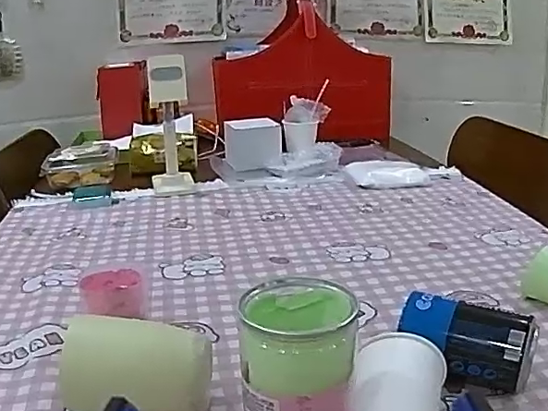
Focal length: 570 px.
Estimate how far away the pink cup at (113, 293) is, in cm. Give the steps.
Physical span ~ 5.9 cm
Edge pixels: (81, 293), (146, 293)
Span in pixels = 146 - 81 = 65 px
Distance from the camera = focal length * physical span / span in pixels = 570 * 5.9 / 65 = 51.7 cm
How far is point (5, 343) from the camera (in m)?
0.515
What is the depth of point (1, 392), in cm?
44.3
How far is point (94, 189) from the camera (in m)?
0.915
